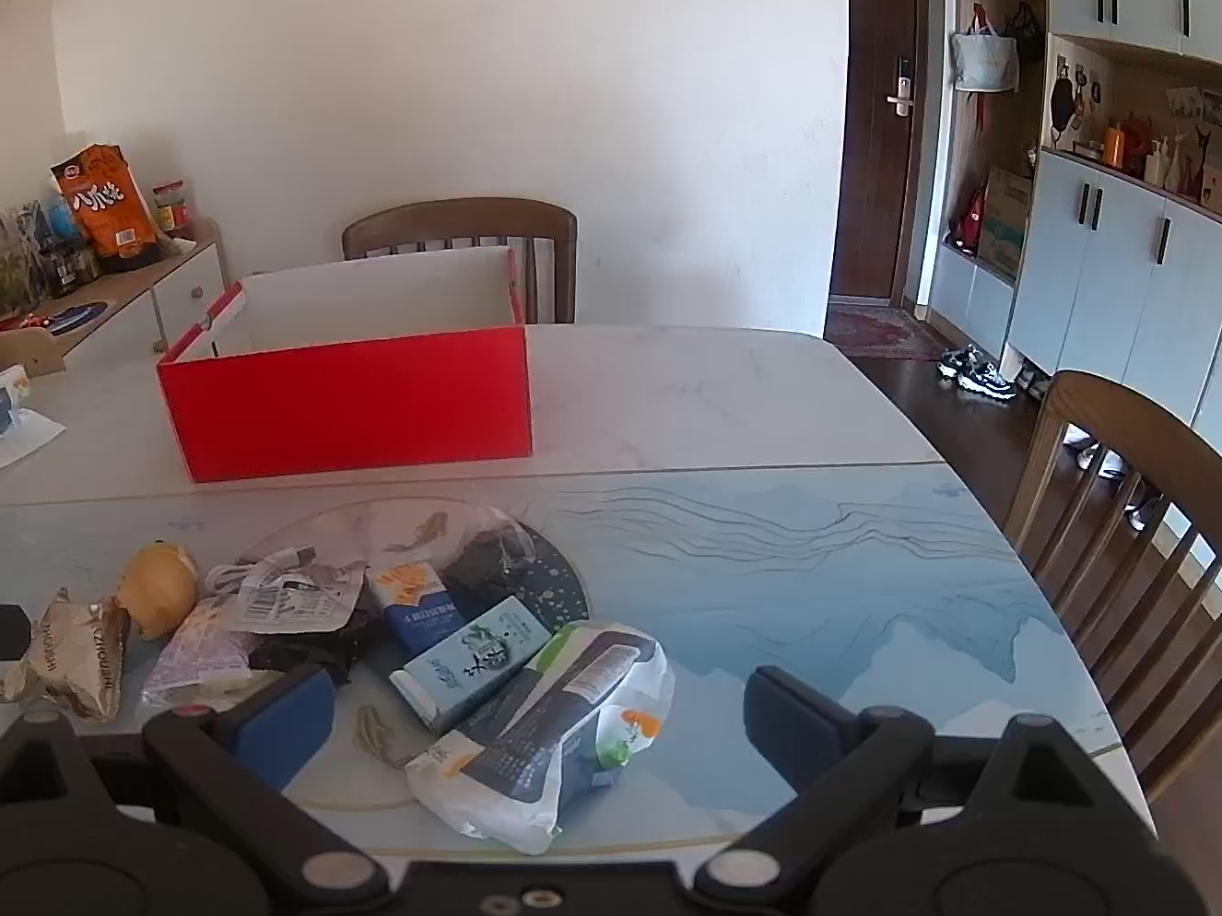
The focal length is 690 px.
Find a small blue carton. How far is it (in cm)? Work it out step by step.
Position in the image: (480, 662)
Endpoints: (451, 634), (496, 691)
Apparent size = √((496 − 451)² + (691 − 634)²) = 73 px
Actual size ≈ 3.4 cm
Depth = focal length × actual size ÷ apparent size = 690 × 3.4 ÷ 73 = 32.1 cm
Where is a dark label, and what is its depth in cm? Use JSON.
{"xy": [549, 731], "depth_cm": 24.9}
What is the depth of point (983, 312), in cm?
231.0
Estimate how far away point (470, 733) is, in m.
0.304
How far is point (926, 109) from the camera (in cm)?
232.7
